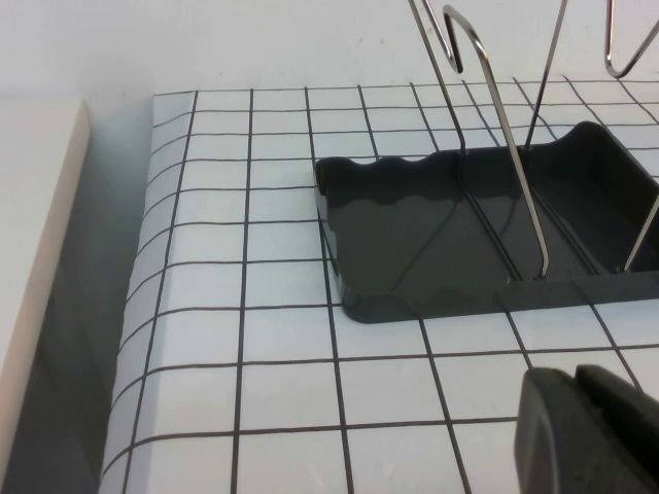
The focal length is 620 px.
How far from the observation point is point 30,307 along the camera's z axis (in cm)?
40.8

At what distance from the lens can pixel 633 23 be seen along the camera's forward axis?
60.2cm

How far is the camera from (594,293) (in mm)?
367

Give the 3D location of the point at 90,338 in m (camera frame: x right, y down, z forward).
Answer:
(-0.295, 0.105, 0.786)

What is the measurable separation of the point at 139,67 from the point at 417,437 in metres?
0.445

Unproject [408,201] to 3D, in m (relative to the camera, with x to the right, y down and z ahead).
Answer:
(0.061, -0.040, 0.459)

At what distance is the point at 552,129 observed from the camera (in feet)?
1.757

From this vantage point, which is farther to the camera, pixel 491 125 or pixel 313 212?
pixel 491 125

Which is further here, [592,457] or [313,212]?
[313,212]

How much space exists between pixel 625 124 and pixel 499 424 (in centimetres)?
35.9

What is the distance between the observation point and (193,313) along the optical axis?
36.4 cm

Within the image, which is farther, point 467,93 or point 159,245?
point 467,93

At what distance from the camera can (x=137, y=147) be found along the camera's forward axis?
0.634 m

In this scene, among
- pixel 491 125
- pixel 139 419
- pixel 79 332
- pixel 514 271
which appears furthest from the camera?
pixel 79 332

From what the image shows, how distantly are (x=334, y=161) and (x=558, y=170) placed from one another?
17.7cm

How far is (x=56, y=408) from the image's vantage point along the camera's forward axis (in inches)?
28.21

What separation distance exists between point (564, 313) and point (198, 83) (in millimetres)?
405

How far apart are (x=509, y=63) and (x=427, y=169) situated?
213mm

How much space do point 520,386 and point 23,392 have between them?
28.5 centimetres

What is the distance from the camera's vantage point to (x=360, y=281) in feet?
1.295

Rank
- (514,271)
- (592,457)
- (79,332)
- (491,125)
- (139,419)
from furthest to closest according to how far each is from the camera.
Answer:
(79,332) → (491,125) → (514,271) → (139,419) → (592,457)

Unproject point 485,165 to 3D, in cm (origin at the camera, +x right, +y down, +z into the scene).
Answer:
(12.2, -6.9, 47.8)

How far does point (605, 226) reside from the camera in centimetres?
43.9
